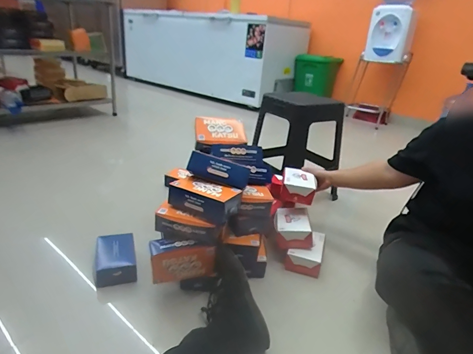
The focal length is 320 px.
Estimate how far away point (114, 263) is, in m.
0.980
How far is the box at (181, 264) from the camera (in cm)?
91.4
